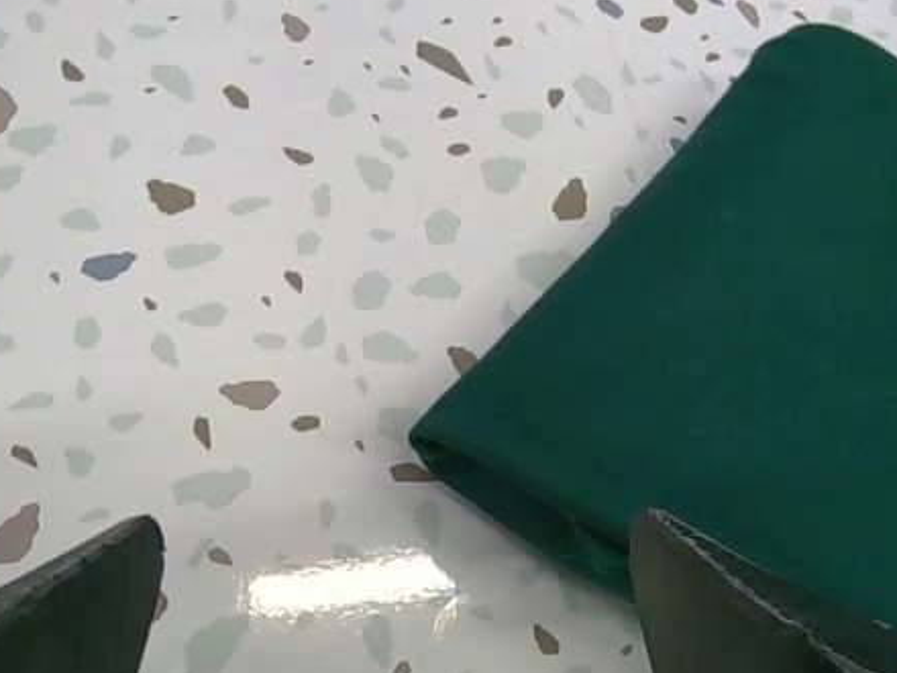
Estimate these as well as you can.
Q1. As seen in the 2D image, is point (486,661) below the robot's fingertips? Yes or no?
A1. yes

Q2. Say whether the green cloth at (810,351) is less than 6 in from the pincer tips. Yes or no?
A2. no

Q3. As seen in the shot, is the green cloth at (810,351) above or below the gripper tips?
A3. above

